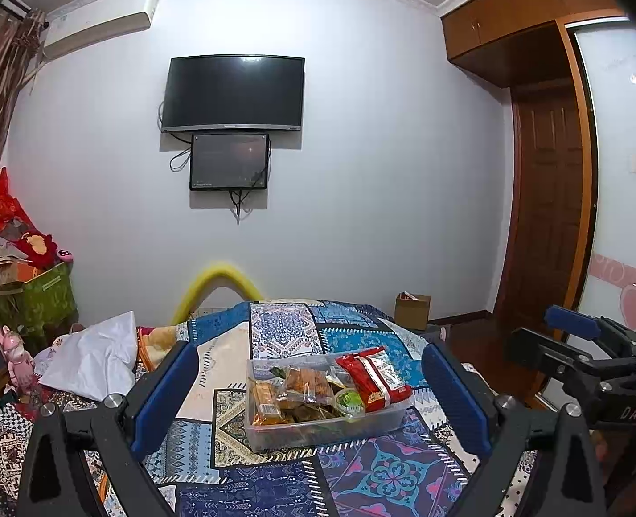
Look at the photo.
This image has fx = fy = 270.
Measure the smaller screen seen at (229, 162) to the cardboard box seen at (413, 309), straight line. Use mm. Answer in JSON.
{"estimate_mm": 1260}
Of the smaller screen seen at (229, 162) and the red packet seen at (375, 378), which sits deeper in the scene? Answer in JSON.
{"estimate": "smaller screen"}
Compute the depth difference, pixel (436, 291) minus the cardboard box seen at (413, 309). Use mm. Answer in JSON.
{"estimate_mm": 412}
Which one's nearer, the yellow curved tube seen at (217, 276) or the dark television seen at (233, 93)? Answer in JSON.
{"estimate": "dark television"}
